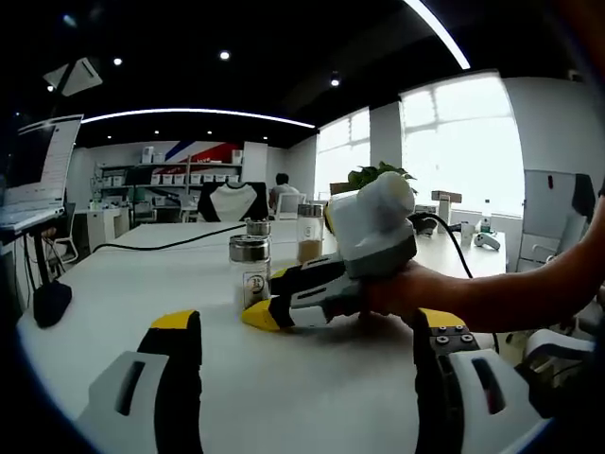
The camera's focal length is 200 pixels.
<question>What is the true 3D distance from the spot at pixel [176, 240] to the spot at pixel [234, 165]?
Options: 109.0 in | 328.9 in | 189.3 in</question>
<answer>189.3 in</answer>
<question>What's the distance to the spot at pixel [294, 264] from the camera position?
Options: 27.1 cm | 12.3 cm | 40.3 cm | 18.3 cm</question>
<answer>40.3 cm</answer>
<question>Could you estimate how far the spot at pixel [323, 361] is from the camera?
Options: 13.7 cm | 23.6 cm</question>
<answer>13.7 cm</answer>
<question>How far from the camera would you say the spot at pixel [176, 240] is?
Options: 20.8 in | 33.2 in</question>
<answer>20.8 in</answer>
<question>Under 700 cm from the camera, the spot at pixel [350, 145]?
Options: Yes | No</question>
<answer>Yes</answer>
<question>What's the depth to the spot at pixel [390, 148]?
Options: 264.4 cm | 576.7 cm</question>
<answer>264.4 cm</answer>
